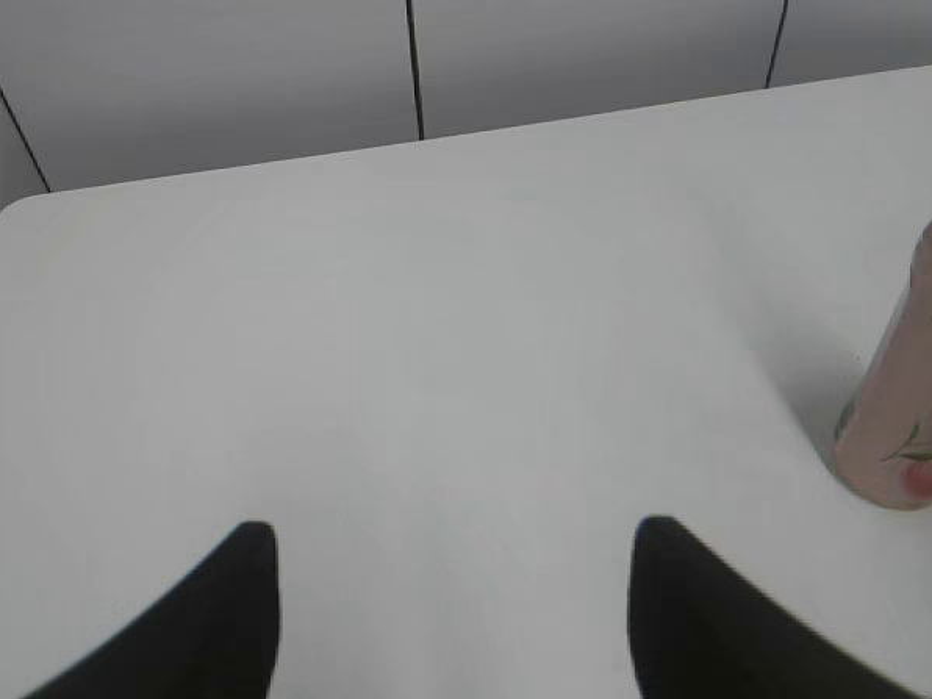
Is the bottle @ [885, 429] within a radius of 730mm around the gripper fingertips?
Yes
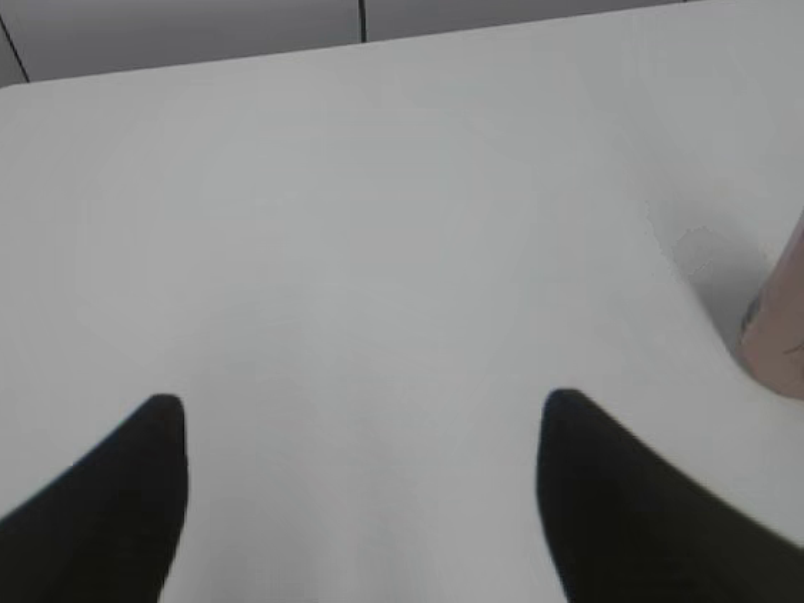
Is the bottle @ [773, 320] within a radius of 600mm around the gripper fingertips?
Yes
